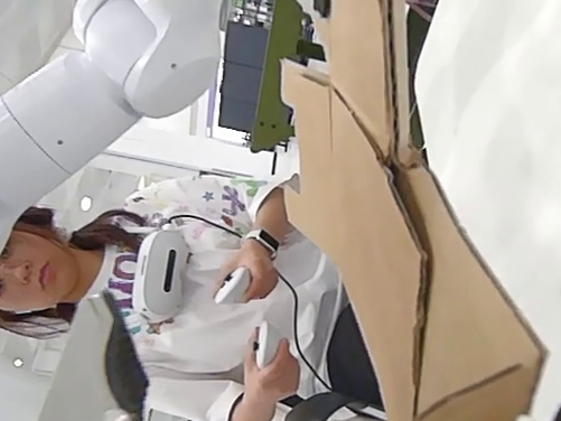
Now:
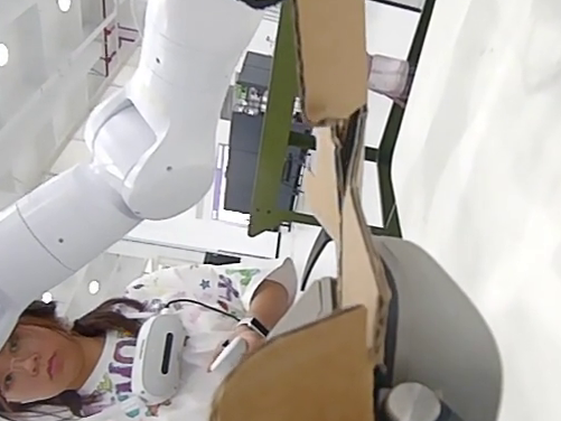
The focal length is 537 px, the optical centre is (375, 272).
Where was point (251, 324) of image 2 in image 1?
[259, 236]
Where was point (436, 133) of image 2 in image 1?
[473, 37]
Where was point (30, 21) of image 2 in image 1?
out of view
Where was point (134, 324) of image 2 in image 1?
[135, 238]
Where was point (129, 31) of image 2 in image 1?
out of view
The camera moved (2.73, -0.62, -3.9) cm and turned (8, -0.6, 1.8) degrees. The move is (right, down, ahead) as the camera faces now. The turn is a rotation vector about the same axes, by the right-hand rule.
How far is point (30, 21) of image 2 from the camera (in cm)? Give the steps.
Same point in image 1: out of view, so can't triangulate
Estimated depth ≈ 533.7 cm
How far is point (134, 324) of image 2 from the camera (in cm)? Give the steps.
Same point in image 1: (135, 238)
Lens distortion: small
Corrected for the turn = (135, 238) rotated by (-8, 0.6, -1.8) degrees = (142, 321)
Disparity in x = 142 − 134 = 8 px, too small to triangulate
Estimated depth ≈ 98.7 cm
